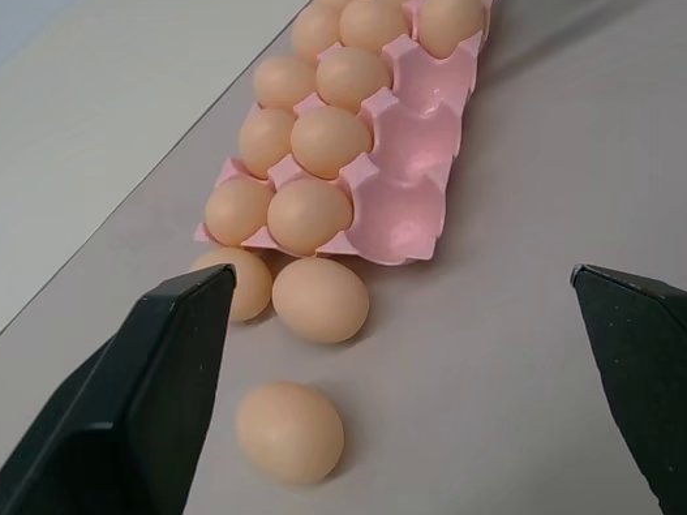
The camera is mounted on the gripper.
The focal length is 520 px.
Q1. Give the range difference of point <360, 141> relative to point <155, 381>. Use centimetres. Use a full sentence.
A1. The extra depth of point <360, 141> over point <155, 381> is 19.9 cm.

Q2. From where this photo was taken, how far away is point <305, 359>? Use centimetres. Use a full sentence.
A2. From the lens, point <305, 359> is about 24.7 cm away.

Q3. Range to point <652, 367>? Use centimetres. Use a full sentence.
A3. From the lens, point <652, 367> is about 7.7 cm away.

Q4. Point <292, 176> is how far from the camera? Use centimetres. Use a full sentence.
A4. The scene depth at point <292, 176> is 27.0 cm.

